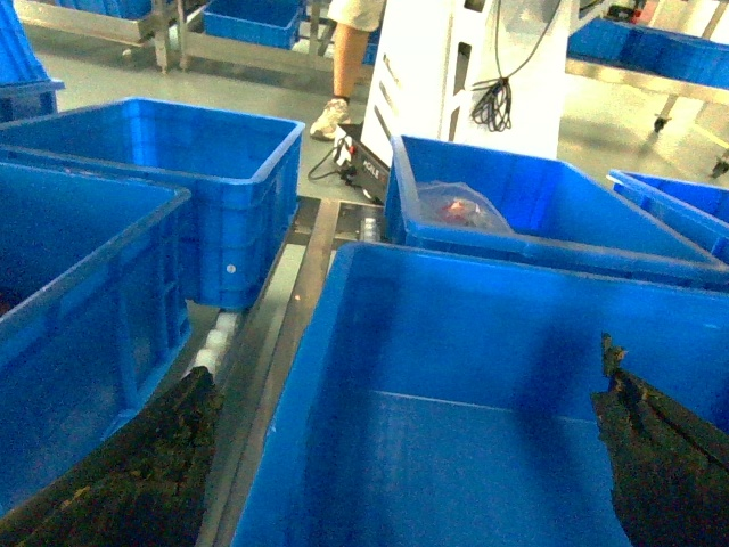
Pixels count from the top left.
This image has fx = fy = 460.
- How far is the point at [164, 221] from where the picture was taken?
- 41.8 cm from the camera.
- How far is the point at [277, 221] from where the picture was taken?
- 70.8 cm from the camera.
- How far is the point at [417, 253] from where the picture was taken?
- 39.0 cm from the camera.
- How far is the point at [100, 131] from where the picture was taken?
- 76.6 cm from the camera.
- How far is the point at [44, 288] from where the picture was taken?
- 26.9 cm from the camera.
